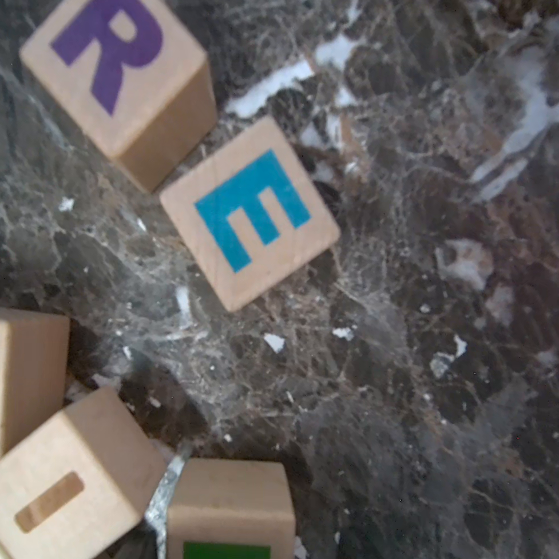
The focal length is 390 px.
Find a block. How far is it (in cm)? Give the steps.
Pixel: (110, 54)
Endpoints: (76, 122), (183, 26)
Size in the image = √((183 - 76)² + (122 - 26)²) = 144 px
Physical size ≈ 2.9 cm
Distance from the camera = focal length × physical size / size in the image = 390 × 2.9 / 144 = 7.9 cm
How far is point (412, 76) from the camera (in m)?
0.108
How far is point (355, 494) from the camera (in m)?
0.116
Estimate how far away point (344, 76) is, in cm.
10.8
